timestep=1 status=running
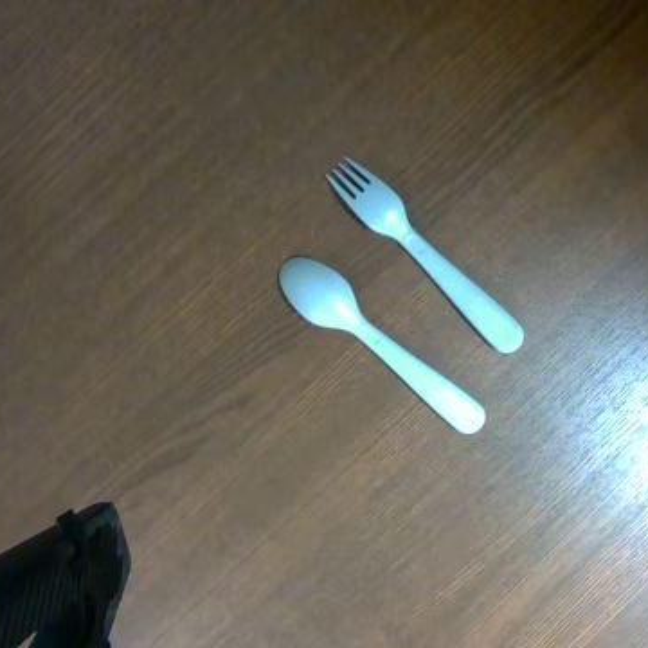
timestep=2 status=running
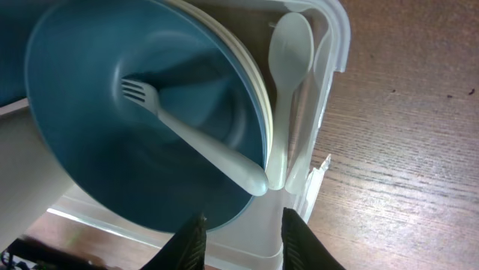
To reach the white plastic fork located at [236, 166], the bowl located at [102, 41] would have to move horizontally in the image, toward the right.
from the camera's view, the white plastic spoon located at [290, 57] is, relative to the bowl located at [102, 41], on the right.
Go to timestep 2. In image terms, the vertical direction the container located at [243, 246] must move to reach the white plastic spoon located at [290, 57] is up.
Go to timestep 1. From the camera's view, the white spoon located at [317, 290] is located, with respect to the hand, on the left.
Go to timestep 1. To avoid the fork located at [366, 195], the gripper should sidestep right.
